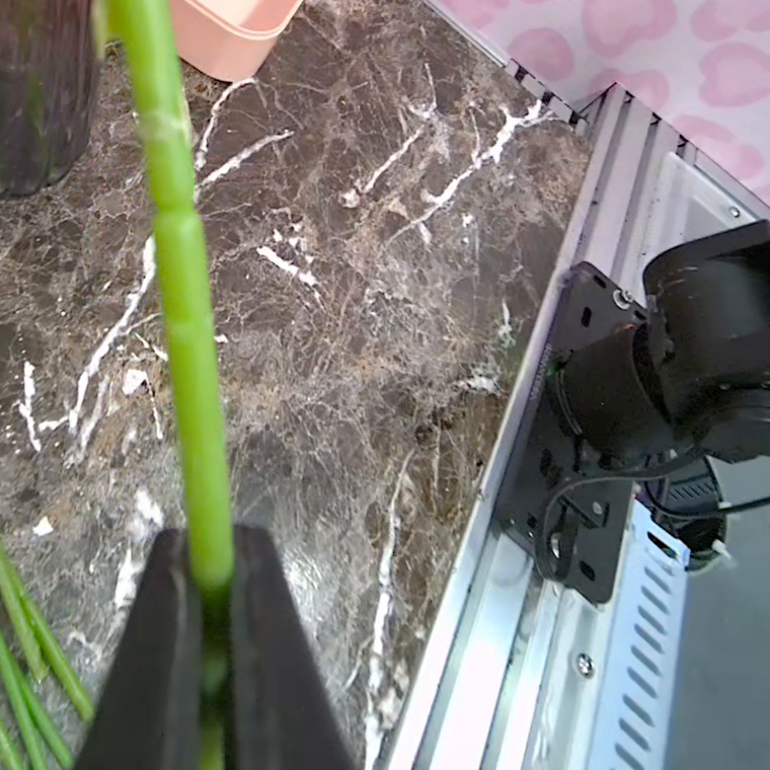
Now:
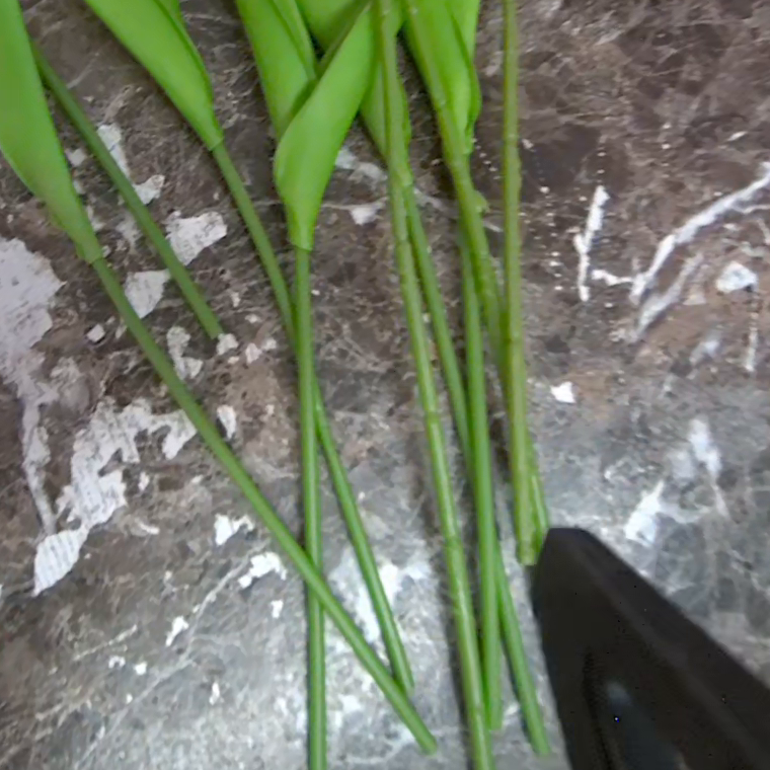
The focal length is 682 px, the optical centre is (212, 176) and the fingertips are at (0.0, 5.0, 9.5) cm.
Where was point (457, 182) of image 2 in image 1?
out of view
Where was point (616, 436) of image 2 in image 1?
[89, 536]
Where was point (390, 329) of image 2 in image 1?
out of view
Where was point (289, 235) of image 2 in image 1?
out of view
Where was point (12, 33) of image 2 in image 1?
out of view
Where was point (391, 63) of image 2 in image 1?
out of view
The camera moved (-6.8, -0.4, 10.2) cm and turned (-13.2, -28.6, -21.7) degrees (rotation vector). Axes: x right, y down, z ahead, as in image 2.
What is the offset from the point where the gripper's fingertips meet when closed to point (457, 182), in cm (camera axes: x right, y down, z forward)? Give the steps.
Same point in image 1: out of view, so can't triangulate
Depth ~ 22.4 cm
Right of the camera = (x - centre x) * depth / focal length = (457 - 212) * 22.4 / 682 = 8.0 cm
Down from the camera = (y - centre y) * depth / focal length = (182 - 176) * 22.4 / 682 = 0.2 cm
Offset = (right, down, depth) - fingertips = (8.0, 0.2, 22.4) - (0.0, 5.0, 9.5) = (8.0, -4.8, 12.9) cm
Between the fingers? no
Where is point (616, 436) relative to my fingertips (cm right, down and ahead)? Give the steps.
Same point in image 1: (89, 536)
Lens distortion: small
With the camera's turn undone = (89, 536) rotated by (13.2, 28.6, 21.7) degrees = (339, 352)
Disparity in x = 339 - 616 = -277 px
Pixels from centre = 339 - 212 = 127 px
Depth = (focal length * move right - pixels from centre * move ahead) / disparity = (682 * (-6.8) - 127 * 10.2) / (-277) = (-4637.6 - 1295.4) / (-277) = -5933 / (-277) = 21.4 cm
Right of the camera ~ 12.7 cm
Down from the camera ~ 7.6 cm
Offset = (right, down, depth) - fingertips = (12.7, 7.6, 21.4) - (0.0, 5.0, 9.5) = (12.7, 2.6, 11.9) cm
Between the fingers? no
